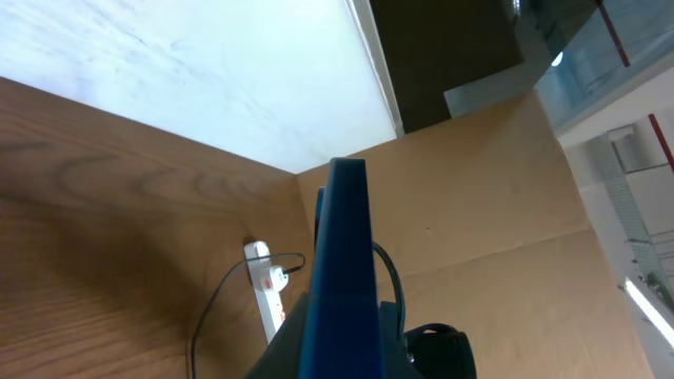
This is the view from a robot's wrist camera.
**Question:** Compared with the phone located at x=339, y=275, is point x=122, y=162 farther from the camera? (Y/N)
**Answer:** Y

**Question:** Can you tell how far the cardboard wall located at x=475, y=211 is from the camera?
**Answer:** 967 millimeters

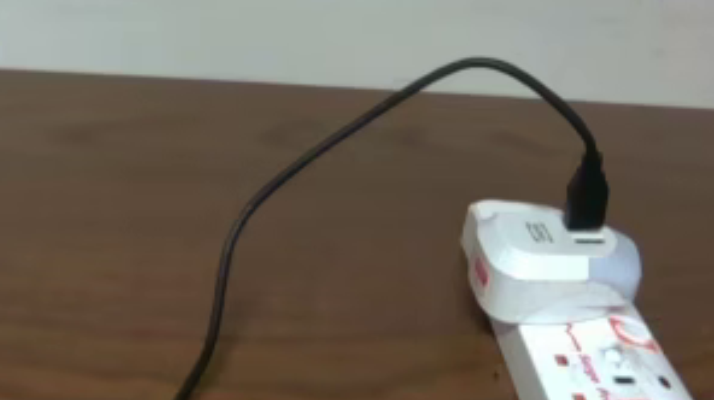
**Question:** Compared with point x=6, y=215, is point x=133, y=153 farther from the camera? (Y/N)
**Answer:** Y

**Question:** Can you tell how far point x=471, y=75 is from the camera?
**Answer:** 634 millimeters

